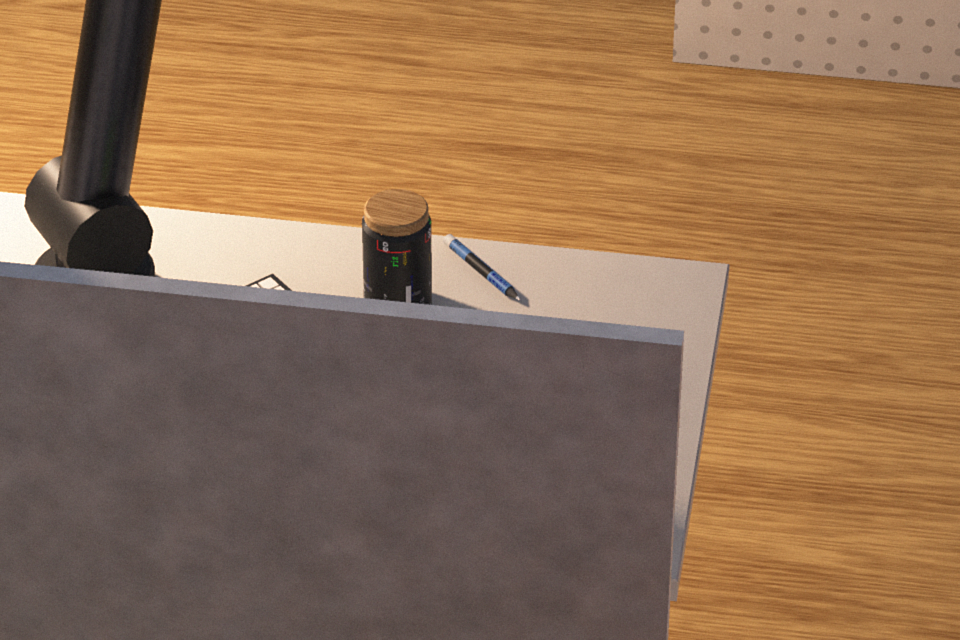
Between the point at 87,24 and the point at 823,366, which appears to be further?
the point at 823,366

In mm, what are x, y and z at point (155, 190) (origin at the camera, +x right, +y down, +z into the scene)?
(-482, -192, 4834)

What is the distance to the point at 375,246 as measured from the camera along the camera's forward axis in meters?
3.455

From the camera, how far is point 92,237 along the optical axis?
3.437m

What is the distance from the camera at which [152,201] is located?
4.813 m

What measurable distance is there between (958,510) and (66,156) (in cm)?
143.4

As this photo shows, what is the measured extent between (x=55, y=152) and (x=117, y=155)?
1519mm

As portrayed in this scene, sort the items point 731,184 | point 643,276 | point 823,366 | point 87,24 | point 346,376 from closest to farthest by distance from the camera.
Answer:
point 346,376
point 87,24
point 643,276
point 823,366
point 731,184

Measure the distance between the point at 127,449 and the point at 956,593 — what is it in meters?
1.592

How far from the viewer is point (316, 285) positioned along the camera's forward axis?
3570mm

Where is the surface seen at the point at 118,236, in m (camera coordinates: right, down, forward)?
(-0.384, -0.089, 3.455)

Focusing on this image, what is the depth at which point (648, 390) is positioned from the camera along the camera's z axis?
275.4cm

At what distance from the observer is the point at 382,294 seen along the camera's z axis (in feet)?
11.455

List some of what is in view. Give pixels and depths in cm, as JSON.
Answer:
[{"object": "marker", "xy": [480, 266], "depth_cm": 357.7}]

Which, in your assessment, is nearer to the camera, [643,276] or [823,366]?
[643,276]

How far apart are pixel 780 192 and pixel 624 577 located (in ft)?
6.588

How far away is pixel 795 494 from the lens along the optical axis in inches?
169.86

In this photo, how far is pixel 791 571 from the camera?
420.0 cm
